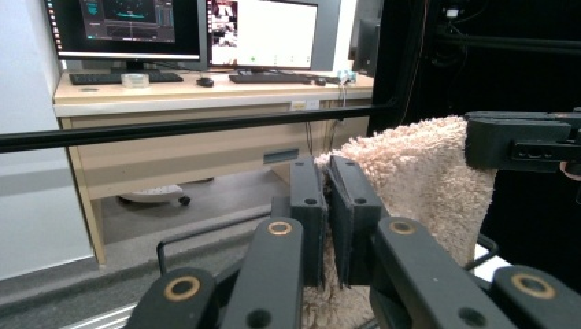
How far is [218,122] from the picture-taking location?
0.968 m

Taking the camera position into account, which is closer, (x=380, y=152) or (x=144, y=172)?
(x=380, y=152)

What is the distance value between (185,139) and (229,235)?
0.562 metres

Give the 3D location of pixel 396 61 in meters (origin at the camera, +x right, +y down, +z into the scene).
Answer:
(0.474, -0.466, 1.330)

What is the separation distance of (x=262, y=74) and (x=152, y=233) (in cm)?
101.4

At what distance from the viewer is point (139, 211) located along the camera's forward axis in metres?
1.660

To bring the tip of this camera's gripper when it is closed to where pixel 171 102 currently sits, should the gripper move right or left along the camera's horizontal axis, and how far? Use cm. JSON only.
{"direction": "left", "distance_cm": 47.2}

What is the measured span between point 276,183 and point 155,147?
0.982 meters

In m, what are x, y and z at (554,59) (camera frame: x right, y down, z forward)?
(0.912, -0.364, 1.024)

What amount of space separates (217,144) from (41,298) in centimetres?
88.9

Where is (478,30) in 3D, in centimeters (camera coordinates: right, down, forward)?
(77.8, -55.4, 122.1)

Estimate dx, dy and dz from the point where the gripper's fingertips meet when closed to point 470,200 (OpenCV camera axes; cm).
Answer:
(9.0, 1.3, 5.0)

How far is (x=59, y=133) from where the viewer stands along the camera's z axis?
30.18 inches

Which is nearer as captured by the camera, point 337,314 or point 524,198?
point 337,314

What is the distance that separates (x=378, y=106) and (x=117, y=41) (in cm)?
122.5

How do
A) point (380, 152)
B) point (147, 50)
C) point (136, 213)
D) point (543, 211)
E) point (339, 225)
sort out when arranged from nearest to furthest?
point (339, 225)
point (380, 152)
point (543, 211)
point (147, 50)
point (136, 213)

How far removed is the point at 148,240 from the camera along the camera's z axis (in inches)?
57.37

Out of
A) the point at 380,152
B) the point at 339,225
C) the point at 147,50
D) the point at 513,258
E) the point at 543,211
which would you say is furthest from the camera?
the point at 147,50

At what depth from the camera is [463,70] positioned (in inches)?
51.77

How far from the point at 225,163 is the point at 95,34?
31.16 inches

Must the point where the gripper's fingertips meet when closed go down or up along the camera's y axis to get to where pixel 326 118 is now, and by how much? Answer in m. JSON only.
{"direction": "up", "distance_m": 0.194}

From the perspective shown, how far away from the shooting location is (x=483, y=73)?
1242 millimetres

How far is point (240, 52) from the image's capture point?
1591mm

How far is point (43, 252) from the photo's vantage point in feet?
3.728

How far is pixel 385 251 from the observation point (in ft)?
0.210

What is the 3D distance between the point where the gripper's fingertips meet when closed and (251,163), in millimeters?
1427

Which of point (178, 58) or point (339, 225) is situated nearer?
point (339, 225)
